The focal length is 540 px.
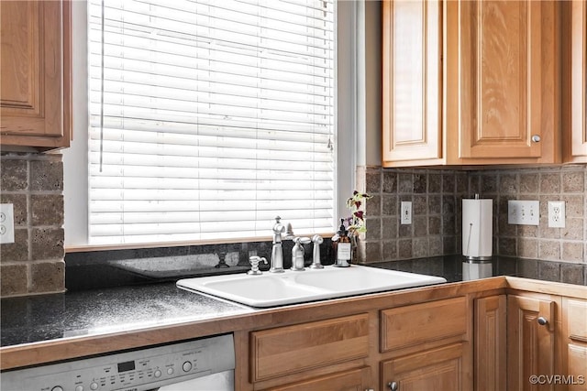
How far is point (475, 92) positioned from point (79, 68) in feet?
4.90

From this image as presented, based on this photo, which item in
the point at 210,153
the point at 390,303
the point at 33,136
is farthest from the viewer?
the point at 210,153

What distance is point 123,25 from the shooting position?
1.88 meters

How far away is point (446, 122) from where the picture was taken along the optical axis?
86.7 inches

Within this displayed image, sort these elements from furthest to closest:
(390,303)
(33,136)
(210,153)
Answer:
(210,153)
(390,303)
(33,136)

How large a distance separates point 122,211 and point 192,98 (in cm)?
50

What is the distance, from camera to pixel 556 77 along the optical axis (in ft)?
7.23

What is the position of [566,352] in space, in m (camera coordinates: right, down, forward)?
(0.95, 0.54, 1.88)

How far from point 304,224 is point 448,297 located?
72cm

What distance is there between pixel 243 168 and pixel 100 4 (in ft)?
2.55

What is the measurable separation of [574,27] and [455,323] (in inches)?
50.0

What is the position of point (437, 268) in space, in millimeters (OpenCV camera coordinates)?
(599, 306, 2270)

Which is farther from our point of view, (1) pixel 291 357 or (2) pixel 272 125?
(2) pixel 272 125

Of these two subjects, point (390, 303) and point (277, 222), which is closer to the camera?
point (390, 303)

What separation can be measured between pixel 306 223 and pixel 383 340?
771 mm

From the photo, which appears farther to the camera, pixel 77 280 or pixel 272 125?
pixel 272 125

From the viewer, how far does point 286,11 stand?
228 centimetres

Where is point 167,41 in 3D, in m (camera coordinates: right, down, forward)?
(-0.46, -0.56, 1.98)

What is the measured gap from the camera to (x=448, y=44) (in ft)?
7.20

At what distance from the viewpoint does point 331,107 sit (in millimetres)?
2441

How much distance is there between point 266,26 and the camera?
2225 mm

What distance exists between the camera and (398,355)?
1.76m

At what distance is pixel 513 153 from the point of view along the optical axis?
219cm
